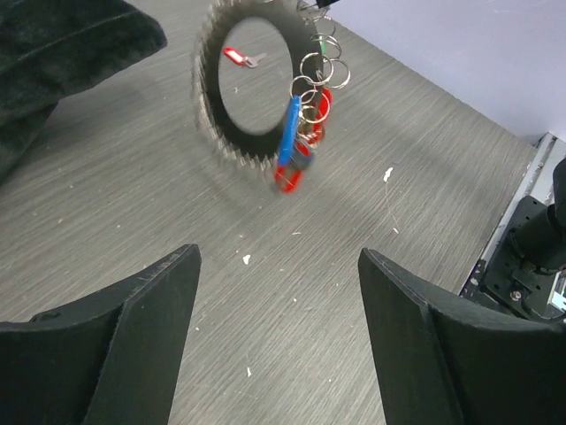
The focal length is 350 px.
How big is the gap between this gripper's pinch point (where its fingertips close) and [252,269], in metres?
0.20

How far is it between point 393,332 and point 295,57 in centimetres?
20.4

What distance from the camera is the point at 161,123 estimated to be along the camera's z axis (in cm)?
43.6

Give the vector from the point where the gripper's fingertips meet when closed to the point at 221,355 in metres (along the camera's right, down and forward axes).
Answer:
(-0.051, 0.104, 0.147)

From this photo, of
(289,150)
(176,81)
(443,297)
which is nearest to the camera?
(443,297)

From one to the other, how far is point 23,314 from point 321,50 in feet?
1.02

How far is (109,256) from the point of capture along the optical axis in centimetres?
32.5

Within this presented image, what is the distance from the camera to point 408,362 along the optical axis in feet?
0.30

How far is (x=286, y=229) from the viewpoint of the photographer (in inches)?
15.11

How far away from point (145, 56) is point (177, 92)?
11.7 centimetres

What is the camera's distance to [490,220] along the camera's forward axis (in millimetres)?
461

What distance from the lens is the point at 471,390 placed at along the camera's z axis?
2.49 inches

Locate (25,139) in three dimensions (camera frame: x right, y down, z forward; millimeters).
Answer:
(-252, -73, 335)

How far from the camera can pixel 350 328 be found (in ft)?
1.10

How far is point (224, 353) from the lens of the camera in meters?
0.30

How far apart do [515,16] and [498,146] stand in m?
0.21

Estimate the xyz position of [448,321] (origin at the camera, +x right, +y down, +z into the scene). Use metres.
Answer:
(0.034, 0.022, 0.070)

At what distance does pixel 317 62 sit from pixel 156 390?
0.21 m

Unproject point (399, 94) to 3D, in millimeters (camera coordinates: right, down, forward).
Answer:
(199, -205, 592)

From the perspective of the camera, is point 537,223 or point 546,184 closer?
point 537,223

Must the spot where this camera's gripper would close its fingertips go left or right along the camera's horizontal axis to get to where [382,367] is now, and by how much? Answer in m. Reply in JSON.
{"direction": "right", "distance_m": 0.035}

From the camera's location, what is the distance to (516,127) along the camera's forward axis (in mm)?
647

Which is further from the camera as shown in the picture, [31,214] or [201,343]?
[31,214]

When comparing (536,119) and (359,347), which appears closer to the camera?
(359,347)

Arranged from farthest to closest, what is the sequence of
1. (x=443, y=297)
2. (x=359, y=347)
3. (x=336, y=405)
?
1. (x=359, y=347)
2. (x=336, y=405)
3. (x=443, y=297)

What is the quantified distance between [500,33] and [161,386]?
71.4cm

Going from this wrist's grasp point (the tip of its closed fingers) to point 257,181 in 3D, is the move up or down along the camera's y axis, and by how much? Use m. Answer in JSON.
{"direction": "up", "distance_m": 0.055}
